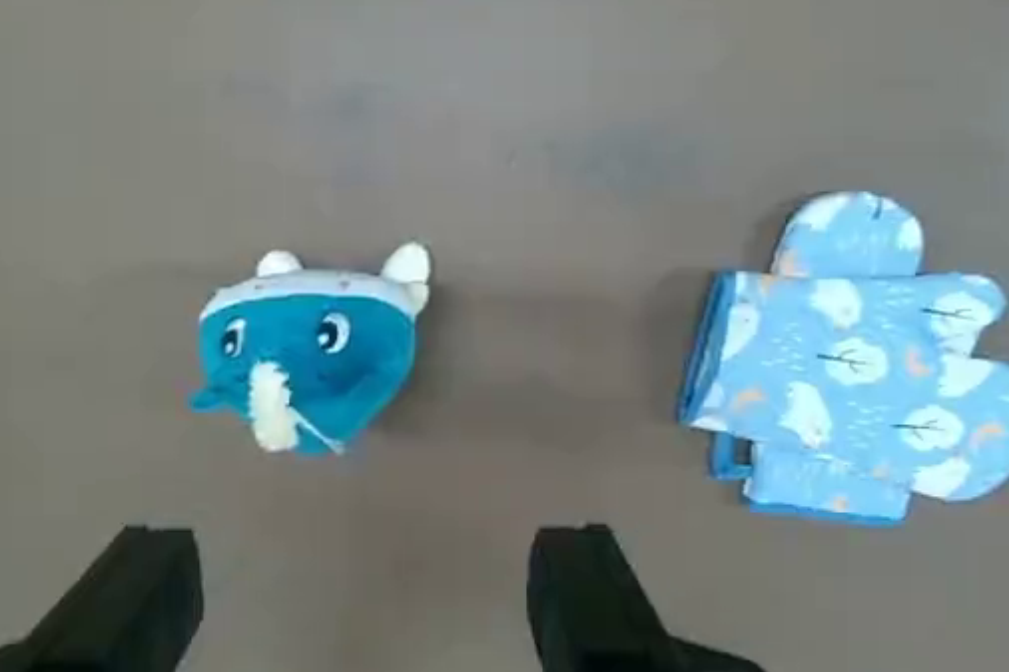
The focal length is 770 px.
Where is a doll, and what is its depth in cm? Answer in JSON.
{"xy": [306, 347], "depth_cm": 44.8}
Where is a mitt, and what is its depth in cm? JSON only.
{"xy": [852, 393], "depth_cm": 59.5}
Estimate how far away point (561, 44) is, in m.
0.58
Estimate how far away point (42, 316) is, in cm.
64.4
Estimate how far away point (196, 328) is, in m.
0.64
